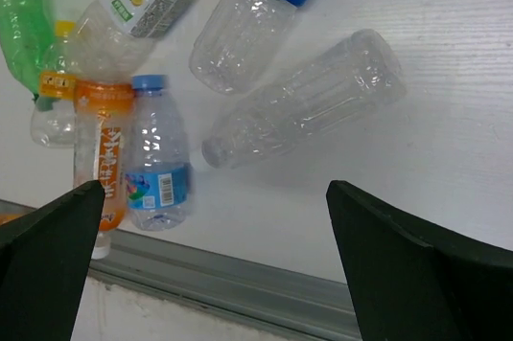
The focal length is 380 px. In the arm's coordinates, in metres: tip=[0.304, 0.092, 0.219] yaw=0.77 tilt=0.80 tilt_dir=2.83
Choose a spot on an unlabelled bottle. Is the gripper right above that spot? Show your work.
Unlabelled bottle: pixel (310, 99)
Spot straight below the gripper: (322, 120)
Offset right in the picture ≈ -0.012 m
Offset up in the picture ≈ 0.020 m
Picture right, in the arm's axes = (cos(yaw), sin(yaw)) = (cos(0.77), sin(0.77)) = (0.718, 0.696)
Picture up, in the arm's axes = (-sin(yaw), cos(yaw)) = (-0.696, 0.718)
Move = offset right × picture right + offset up × picture up = -0.012 × (0.718, 0.696) + 0.020 × (-0.696, 0.718) = (-0.023, 0.006) m
Goal = tip + move = (0.304, 0.092) + (-0.023, 0.006) = (0.281, 0.098) m
Distance to move = √((-0.023)² + 0.006²) = 0.024 m
Lined up (within 0.02 m)? 0.024 ≥ 0.02, so no
